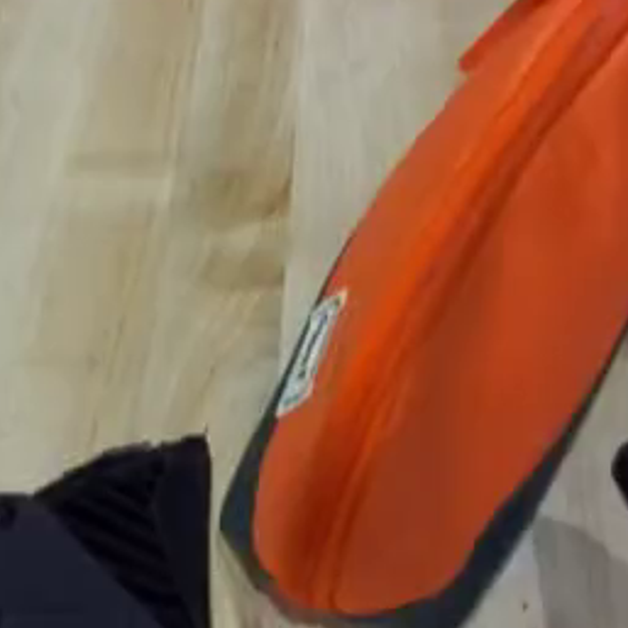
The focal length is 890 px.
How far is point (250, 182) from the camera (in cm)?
34.6
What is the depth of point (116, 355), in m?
0.31
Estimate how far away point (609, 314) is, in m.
0.25
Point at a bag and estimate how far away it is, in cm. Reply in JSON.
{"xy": [494, 270], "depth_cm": 21.8}
